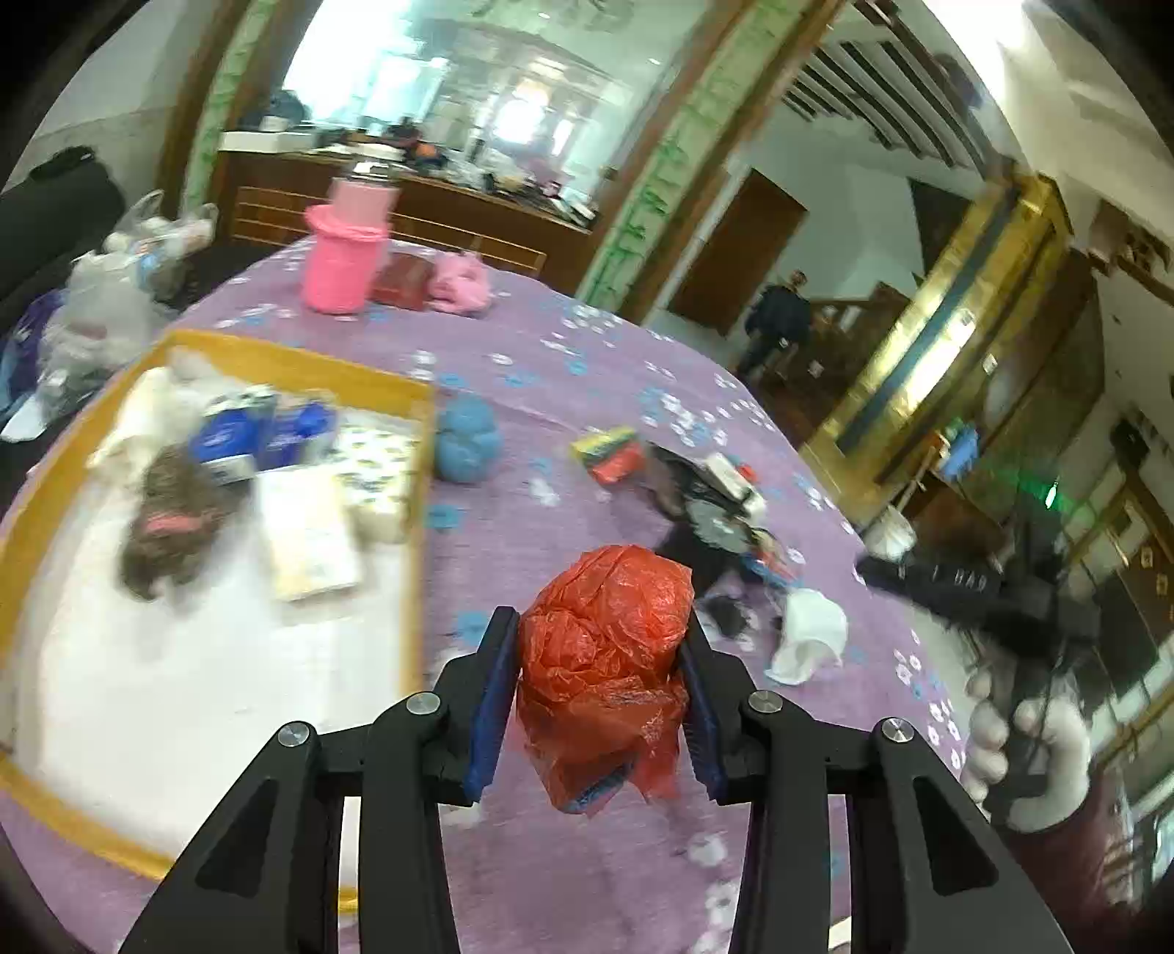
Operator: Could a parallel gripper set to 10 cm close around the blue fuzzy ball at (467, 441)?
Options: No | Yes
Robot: Yes
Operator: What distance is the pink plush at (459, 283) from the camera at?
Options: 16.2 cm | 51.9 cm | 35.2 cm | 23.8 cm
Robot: 51.9 cm
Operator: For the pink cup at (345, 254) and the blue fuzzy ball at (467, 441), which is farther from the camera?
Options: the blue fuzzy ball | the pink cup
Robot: the pink cup
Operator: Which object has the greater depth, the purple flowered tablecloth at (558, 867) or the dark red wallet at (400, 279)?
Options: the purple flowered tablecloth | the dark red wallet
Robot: the dark red wallet
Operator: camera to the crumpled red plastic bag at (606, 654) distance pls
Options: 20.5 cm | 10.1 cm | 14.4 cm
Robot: 10.1 cm
